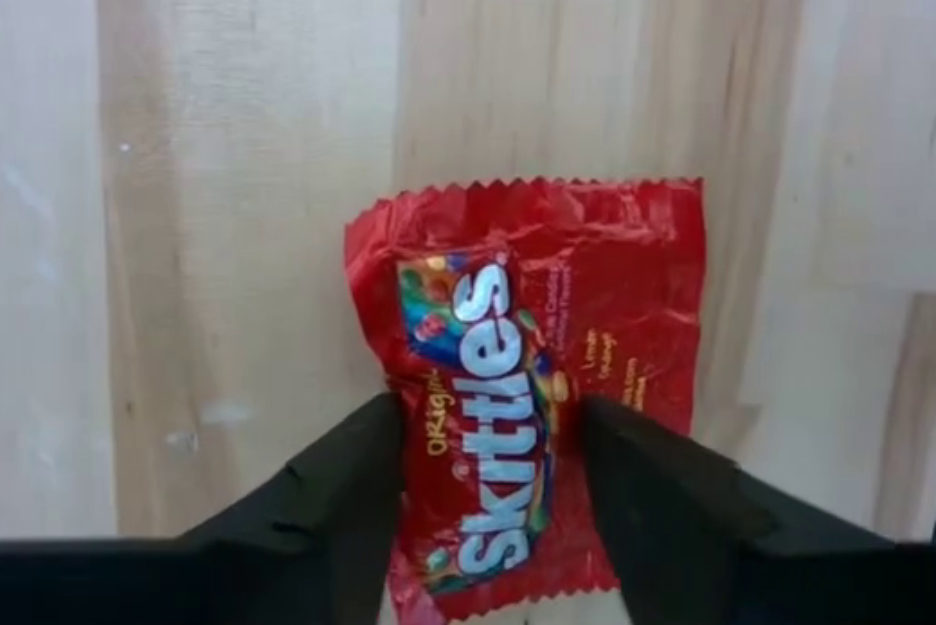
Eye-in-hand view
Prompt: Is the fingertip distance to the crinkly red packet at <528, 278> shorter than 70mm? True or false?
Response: true

